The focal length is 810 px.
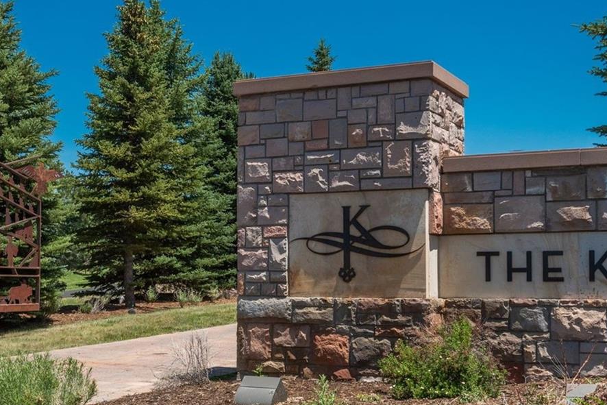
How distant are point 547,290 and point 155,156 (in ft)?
45.4

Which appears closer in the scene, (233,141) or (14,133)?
(14,133)

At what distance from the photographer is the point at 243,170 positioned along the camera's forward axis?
7.82m

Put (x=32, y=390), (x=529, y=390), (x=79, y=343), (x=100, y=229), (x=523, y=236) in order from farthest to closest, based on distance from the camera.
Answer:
(x=100, y=229)
(x=79, y=343)
(x=523, y=236)
(x=529, y=390)
(x=32, y=390)

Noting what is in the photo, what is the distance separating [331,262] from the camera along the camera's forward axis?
7.49m

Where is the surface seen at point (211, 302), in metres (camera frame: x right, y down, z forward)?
(-2.38, 2.59, 20.88)

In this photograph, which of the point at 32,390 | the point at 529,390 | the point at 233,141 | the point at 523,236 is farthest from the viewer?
the point at 233,141

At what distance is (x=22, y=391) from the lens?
4.82m

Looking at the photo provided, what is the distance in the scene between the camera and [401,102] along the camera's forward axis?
7.22 metres

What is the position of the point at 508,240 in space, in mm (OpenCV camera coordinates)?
(1808, 344, 7283)

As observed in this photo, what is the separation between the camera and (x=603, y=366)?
22.5ft

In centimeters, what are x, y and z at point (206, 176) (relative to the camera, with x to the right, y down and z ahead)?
(-308, -82, 2586)

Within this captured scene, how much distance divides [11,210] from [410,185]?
8.81m

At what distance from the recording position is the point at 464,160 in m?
7.35

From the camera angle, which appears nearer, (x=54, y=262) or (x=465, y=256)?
(x=465, y=256)

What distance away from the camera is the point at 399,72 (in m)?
7.21

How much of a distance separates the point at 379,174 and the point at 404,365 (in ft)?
5.75

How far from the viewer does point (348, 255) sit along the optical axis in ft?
24.3

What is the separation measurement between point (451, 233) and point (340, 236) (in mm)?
1000

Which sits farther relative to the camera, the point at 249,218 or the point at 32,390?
the point at 249,218

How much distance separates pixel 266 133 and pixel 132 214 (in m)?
11.5

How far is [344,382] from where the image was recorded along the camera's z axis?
7211 millimetres

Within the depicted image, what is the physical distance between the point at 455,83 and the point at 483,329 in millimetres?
2256
